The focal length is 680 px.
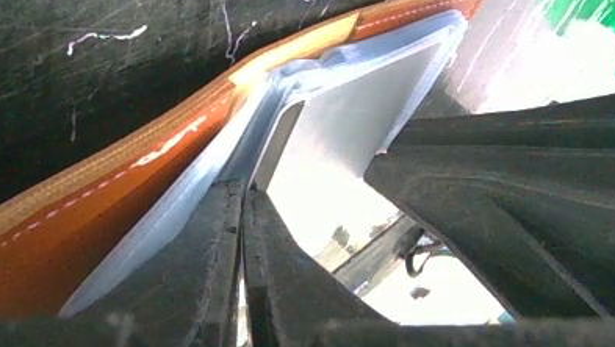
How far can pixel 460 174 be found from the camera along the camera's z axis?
6.89 inches

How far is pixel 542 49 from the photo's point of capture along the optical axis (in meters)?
0.35

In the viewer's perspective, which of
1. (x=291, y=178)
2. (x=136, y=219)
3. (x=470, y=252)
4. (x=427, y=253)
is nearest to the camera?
(x=136, y=219)

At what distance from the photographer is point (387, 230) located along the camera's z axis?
0.42m

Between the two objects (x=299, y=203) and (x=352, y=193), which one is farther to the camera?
(x=352, y=193)

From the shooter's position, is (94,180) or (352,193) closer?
(94,180)

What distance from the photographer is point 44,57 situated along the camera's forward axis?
8.3cm

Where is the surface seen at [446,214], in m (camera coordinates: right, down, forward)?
(0.038, 0.011, 0.192)

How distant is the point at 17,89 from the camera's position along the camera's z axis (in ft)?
0.27

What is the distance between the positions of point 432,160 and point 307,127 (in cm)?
5.1

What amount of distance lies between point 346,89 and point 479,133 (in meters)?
0.05

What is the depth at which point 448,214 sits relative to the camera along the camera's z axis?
7.55 inches

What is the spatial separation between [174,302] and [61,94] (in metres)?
0.03

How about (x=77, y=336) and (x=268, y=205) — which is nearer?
(x=77, y=336)

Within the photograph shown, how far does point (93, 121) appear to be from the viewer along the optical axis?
0.10 m

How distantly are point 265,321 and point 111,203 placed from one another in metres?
0.04

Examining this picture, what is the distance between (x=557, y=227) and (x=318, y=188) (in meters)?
0.06

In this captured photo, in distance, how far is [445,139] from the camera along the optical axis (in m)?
0.18

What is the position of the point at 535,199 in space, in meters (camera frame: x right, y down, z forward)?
(0.054, 0.006, 0.168)

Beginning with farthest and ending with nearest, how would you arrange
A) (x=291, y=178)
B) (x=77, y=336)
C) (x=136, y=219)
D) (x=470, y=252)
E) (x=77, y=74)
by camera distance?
1. (x=470, y=252)
2. (x=291, y=178)
3. (x=136, y=219)
4. (x=77, y=74)
5. (x=77, y=336)

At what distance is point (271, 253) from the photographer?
0.10m

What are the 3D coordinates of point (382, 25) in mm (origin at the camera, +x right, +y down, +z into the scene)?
(17, -33, 151)

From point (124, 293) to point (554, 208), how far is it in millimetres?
114
